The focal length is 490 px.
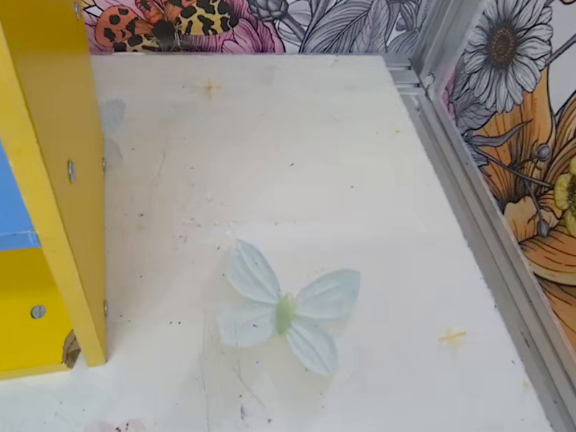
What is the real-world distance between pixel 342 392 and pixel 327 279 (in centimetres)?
8.0

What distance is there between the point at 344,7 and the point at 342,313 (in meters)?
0.331

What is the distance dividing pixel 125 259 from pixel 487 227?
32.6 centimetres

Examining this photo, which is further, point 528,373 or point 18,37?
point 528,373

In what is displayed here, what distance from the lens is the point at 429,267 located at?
1.312ft

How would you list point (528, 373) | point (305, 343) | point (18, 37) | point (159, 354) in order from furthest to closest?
point (528, 373) → point (305, 343) → point (159, 354) → point (18, 37)

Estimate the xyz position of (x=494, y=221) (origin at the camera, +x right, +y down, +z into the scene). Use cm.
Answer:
(19.7, 0.5, 49.4)

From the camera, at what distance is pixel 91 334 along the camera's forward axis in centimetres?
27.3

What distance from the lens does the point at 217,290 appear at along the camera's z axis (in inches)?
13.91

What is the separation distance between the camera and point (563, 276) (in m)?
0.442

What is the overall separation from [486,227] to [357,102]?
0.166m

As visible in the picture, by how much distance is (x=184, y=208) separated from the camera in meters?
0.389

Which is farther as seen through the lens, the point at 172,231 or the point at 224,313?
the point at 172,231

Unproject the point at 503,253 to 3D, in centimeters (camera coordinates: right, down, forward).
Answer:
(19.2, 3.2, 46.3)

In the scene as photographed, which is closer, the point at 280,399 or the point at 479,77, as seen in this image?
the point at 280,399

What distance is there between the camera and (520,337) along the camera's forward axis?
38.6 centimetres

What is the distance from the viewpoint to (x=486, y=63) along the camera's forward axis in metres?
0.527

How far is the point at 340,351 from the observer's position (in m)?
0.346

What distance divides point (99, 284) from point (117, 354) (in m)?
0.049

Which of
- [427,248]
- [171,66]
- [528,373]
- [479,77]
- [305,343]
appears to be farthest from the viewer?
[479,77]

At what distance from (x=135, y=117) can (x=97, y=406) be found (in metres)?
0.244

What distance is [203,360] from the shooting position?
1.061 ft

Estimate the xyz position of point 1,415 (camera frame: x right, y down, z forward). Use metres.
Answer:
(-0.175, 0.114, 0.280)
